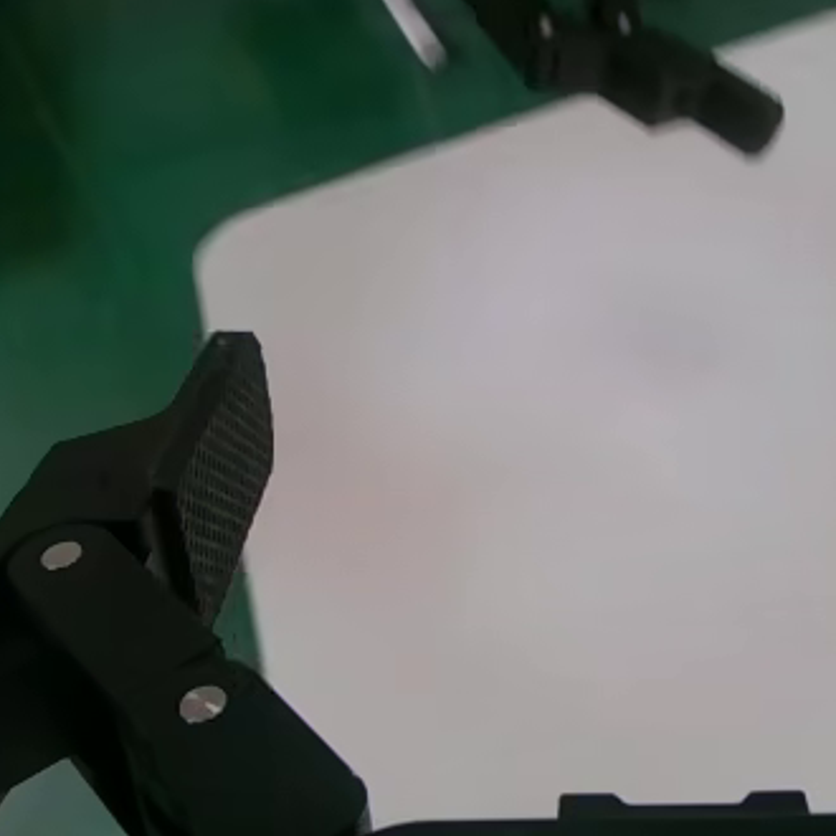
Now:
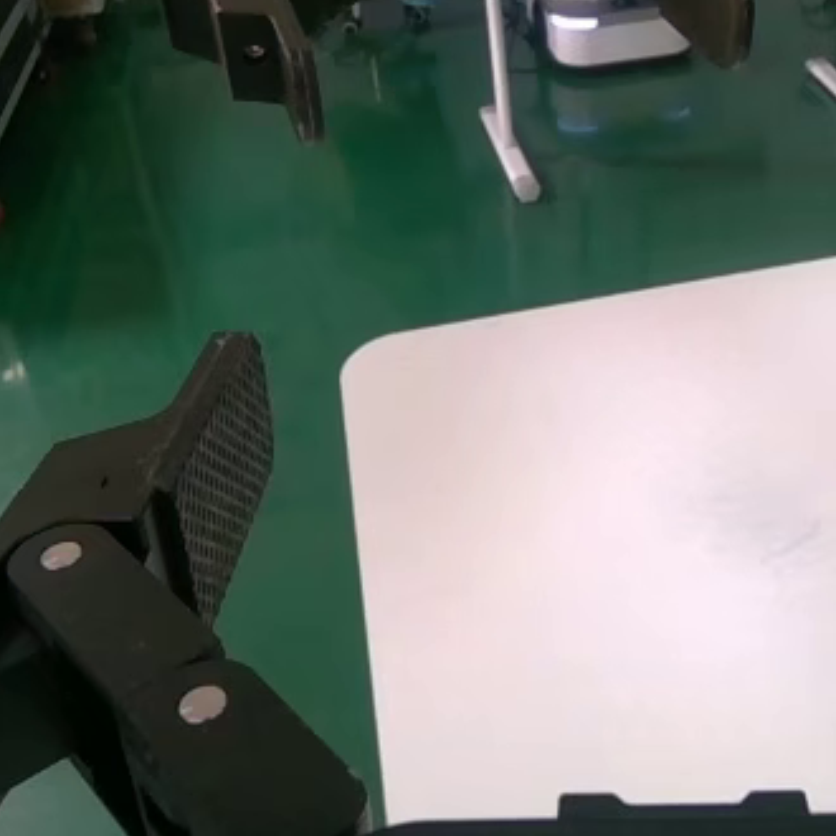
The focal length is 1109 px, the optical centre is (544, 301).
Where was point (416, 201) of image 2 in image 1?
[320, 84]
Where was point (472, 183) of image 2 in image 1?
[387, 61]
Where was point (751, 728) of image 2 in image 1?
[669, 564]
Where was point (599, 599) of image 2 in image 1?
[496, 455]
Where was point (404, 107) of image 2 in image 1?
out of view
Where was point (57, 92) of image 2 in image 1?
out of view
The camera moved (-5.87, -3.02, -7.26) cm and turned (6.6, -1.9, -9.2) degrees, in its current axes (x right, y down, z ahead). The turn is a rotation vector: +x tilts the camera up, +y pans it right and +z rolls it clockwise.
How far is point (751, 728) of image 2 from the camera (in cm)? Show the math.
Match in image 1: (669, 564)
Lens distortion: small
Corrected for the turn = (669, 564) rotated by (-6.6, 1.9, 9.2) degrees = (655, 725)
Shift in x = 655 - 751 = -96 px
Pixels from centre = 655 - 544 = 111 px
Depth = (focal length * move right - pixels from centre * move ahead) / shift = (1109 * (-5.87) - 111 * (-7.26)) / (-96) = (-6509.83 - (-805.86)) / (-96) = -5703.97 / (-96) = 59.4 cm
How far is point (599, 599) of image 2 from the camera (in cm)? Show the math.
Match in image 1: (496, 455)
Lens distortion: small
Corrected for the turn = (496, 455) rotated by (-6.6, 1.9, 9.2) degrees = (497, 580)
Shift in x = 497 - 599 = -102 px
Pixels from centre = 497 - 544 = -47 px
Depth = (focal length * move right - pixels from centre * move ahead) / shift = (1109 * (-5.87) - (-47) * (-7.26)) / (-102) = (-6509.83 - 341.22) / (-102) = -6851.05 / (-102) = 67.2 cm
